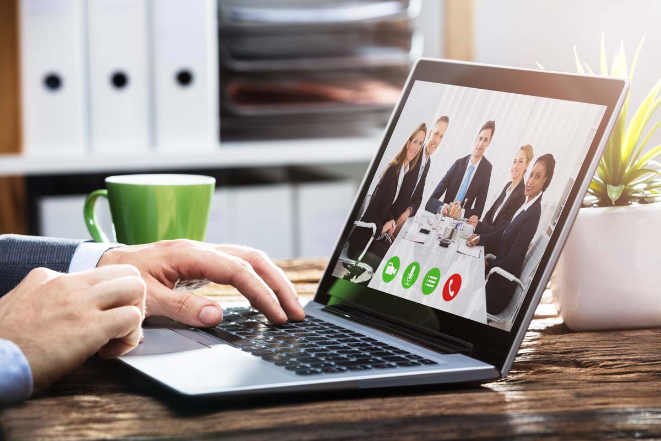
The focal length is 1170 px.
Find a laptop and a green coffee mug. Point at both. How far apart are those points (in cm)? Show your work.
Laptop: pixel (429, 252), depth: about 91.5 cm
Green coffee mug: pixel (154, 208), depth: about 106.4 cm
Gap across the image: about 24.0 cm
Depth gap = 106.4 - 91.5 = 14.9 cm
Total distance = sqrt(gap across the image^2 + depth gap^2) = sqrt(24.0^2 + 14.9^2) = 28.2 cm
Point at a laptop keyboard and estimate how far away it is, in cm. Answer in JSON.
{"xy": [310, 345], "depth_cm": 84.9}
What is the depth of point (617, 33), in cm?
137.9
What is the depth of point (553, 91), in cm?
88.9
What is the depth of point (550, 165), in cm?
86.3
